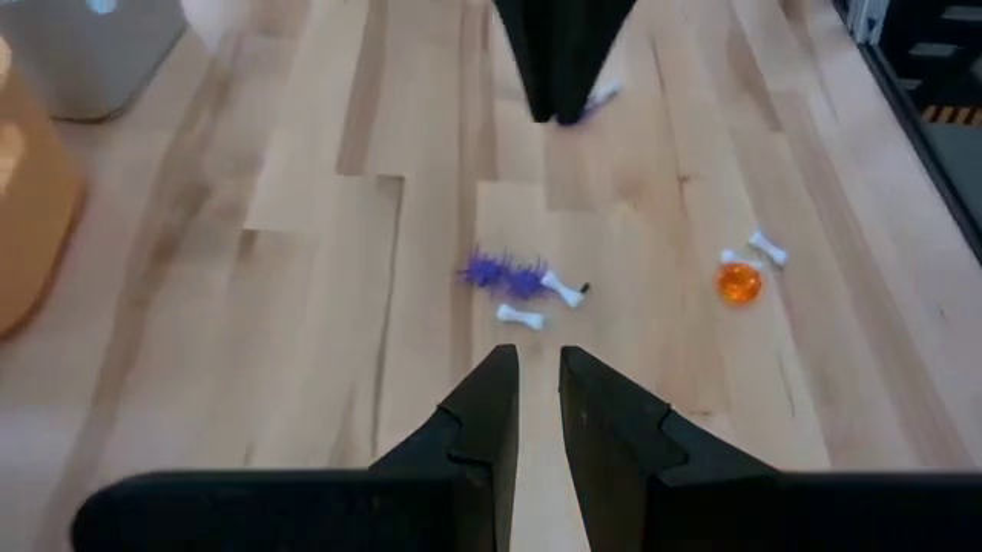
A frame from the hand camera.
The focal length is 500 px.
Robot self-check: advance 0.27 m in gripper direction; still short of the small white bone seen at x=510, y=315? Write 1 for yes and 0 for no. 0
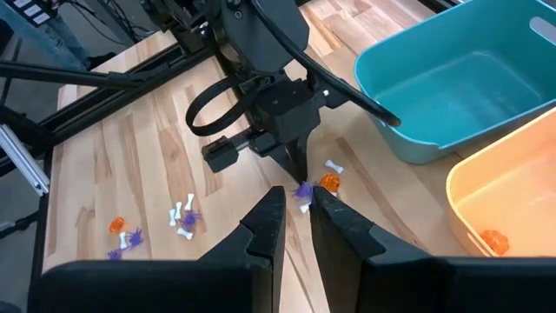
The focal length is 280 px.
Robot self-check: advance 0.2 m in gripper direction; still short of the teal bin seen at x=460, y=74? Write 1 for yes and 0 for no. 1
